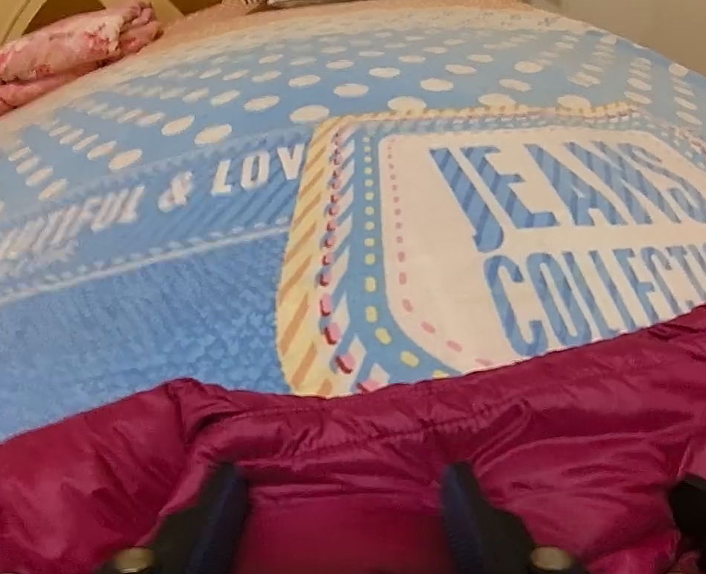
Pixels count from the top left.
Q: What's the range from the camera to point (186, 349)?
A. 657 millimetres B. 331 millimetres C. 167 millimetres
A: C. 167 millimetres
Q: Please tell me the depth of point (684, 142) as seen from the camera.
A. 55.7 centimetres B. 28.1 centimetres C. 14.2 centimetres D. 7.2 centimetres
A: B. 28.1 centimetres
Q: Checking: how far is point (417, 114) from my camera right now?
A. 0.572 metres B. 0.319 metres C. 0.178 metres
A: B. 0.319 metres
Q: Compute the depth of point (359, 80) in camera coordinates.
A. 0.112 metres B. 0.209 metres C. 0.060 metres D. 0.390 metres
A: D. 0.390 metres
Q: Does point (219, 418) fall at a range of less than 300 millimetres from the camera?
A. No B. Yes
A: B. Yes
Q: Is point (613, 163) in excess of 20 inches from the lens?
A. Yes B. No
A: B. No
